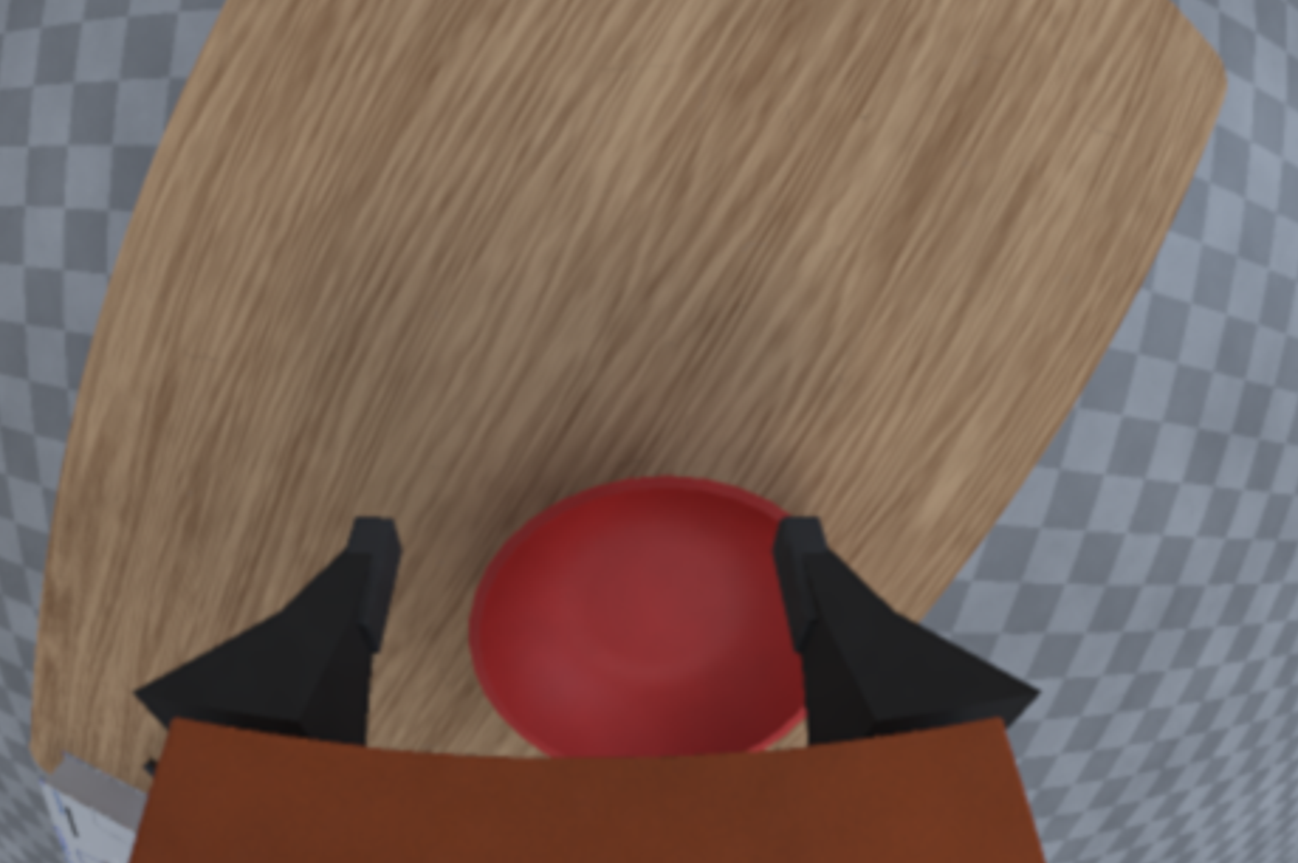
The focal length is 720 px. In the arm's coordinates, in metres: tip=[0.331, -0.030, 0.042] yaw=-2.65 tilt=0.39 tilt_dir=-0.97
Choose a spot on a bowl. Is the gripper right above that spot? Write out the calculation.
Bowl: pixel (639, 624)
Where the gripper would land: (595, 448)
Gap right in the picture ≈ 0.012 m
Gap up in the picture ≈ -0.053 m
Picture right, in the arm's axes = (cos(yaw), sin(yaw)) = (cos(-2.65), sin(-2.65)) = (-0.882, -0.472)
Picture up, in the arm's axes = (-sin(yaw), cos(yaw)) = (0.472, -0.882)
Move = gap right × picture right + gap up × picture up = 0.012 × (-0.882, -0.472) + (-0.053) × (0.472, -0.882) = (-0.036, 0.041) m
Target = tip + move = (0.331, -0.030) + (-0.036, 0.041) = (0.295, 0.011) m
Distance to move = √((-0.036)² + 0.041²) = 0.055 m
Lined up (within 0.02 m)? 0.055 ≥ 0.02, so no
